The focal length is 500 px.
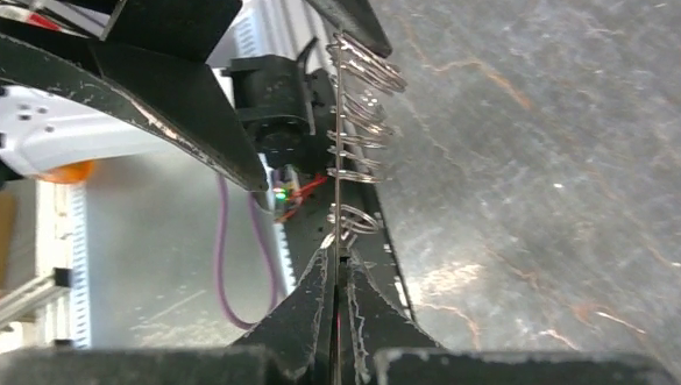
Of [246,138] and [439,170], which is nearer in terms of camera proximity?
[246,138]

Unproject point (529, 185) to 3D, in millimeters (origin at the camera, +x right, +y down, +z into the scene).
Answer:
(166, -6, 441)

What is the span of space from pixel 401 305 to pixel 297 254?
13.4 centimetres

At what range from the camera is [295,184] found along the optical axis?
56.7 cm

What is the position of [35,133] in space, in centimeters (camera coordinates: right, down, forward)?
(-24.9, -4.8, 41.1)

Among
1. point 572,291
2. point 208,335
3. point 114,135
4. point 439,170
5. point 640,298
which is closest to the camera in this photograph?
point 640,298

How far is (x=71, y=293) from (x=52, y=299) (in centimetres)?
4.1

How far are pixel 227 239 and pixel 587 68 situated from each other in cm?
42.3

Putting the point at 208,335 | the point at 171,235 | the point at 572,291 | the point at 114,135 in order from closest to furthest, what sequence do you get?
1. the point at 572,291
2. the point at 114,135
3. the point at 208,335
4. the point at 171,235

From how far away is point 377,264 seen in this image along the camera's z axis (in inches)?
19.46

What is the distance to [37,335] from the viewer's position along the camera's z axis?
752mm

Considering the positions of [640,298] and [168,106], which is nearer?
[168,106]

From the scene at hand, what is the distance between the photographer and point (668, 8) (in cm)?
42.0

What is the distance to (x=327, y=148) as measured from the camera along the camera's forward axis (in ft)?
1.73

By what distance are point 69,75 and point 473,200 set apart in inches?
14.10

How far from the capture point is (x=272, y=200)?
1.914ft

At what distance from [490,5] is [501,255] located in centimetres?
25.4

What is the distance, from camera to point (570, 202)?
1.376 feet

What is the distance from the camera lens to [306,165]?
20.81 inches

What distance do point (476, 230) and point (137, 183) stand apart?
1.636 ft

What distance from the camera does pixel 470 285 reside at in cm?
44.4

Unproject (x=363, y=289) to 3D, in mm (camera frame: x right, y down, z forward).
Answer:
(5, 21, 109)
